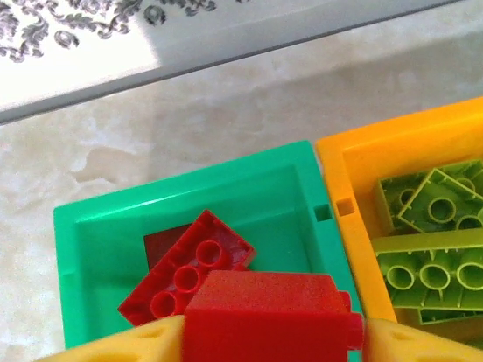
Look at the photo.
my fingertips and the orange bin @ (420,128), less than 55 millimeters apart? no
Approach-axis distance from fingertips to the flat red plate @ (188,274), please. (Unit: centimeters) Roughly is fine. The flat red plate @ (188,274): 7 centimeters.
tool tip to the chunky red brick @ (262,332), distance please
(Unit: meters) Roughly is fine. I'd put it at 0.02 meters.
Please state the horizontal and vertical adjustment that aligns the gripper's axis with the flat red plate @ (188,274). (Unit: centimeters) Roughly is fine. Move the gripper 4 centimeters left and 3 centimeters down.
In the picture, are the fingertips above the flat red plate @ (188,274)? No.
